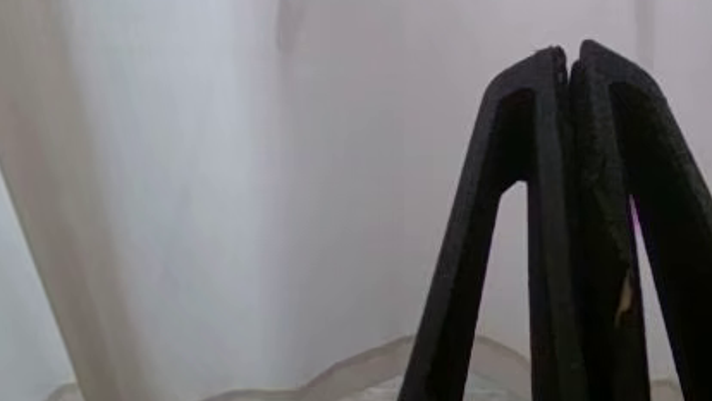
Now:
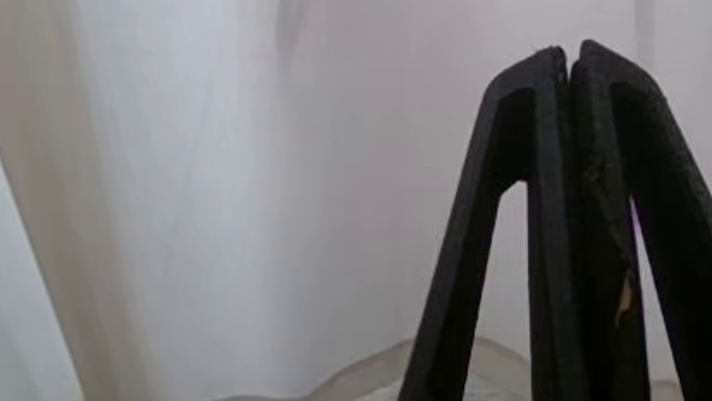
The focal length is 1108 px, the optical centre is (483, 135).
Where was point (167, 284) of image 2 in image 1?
[166, 283]
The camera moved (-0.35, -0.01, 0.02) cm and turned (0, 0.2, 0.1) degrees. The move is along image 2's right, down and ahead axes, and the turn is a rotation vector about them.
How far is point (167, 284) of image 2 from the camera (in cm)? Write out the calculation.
Match in image 1: (166, 283)
Lens distortion: small
With the camera's turn undone = (166, 283) rotated by (0, -0.2, -0.1) degrees = (162, 284)
Shift in x = 162 - 167 = -5 px, too small to triangulate
Estimated depth: about 85.8 cm
